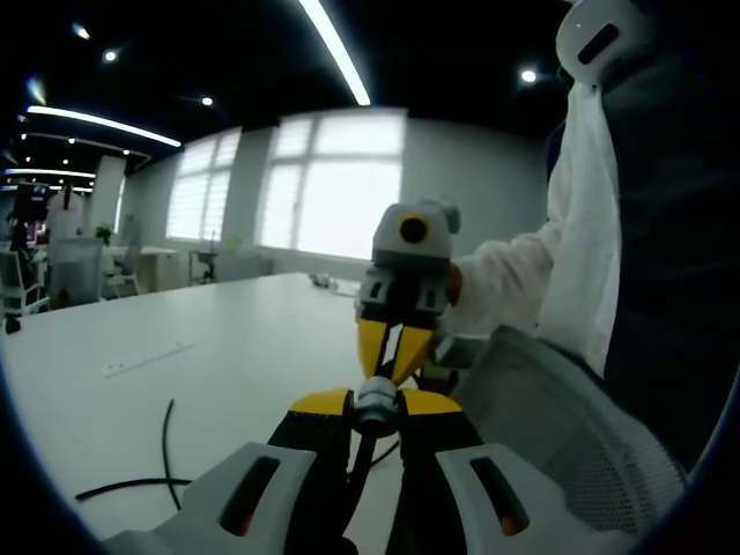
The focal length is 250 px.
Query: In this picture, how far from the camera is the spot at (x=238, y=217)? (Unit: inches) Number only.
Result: 105.9
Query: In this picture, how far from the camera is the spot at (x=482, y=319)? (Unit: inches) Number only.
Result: 12.4
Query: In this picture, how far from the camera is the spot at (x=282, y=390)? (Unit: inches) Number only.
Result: 17.3
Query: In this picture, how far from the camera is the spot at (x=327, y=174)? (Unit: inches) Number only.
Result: 96.0
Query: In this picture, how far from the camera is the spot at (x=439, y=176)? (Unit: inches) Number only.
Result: 85.6
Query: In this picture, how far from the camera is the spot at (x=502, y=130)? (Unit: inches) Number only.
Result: 77.0
